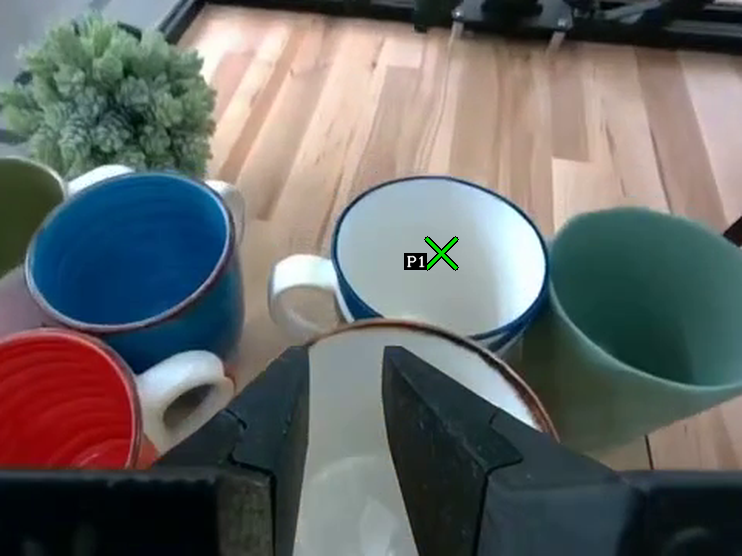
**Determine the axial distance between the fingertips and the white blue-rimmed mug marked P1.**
Around 10.3 centimetres

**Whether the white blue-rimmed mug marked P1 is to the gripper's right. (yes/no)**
Yes

